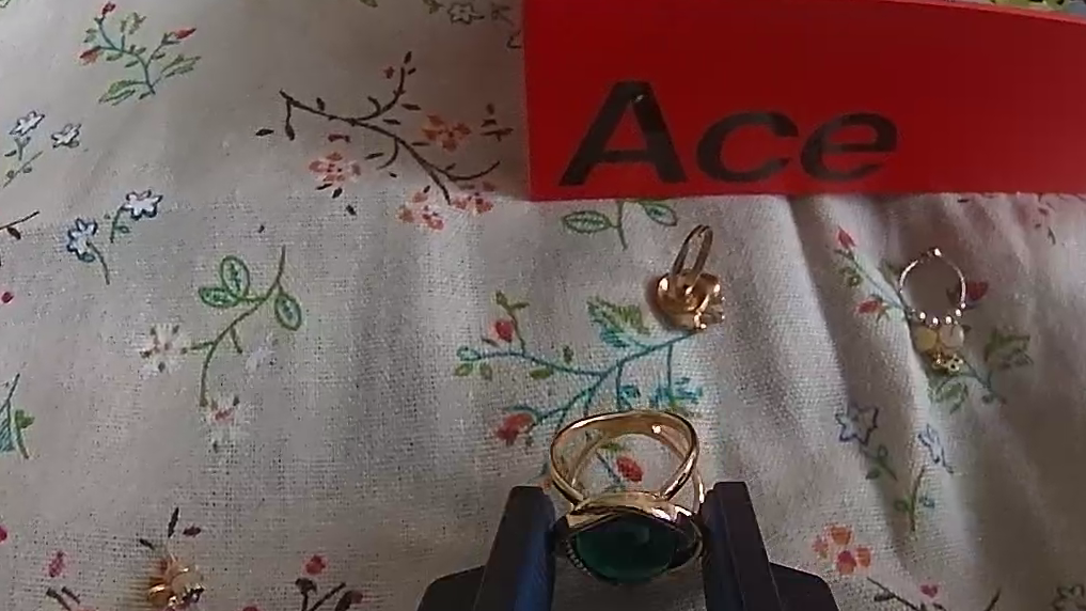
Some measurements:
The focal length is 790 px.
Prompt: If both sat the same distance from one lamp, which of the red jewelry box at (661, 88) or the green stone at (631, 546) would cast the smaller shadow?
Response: the green stone

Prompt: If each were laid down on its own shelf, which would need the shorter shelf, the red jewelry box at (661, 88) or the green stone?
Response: the green stone

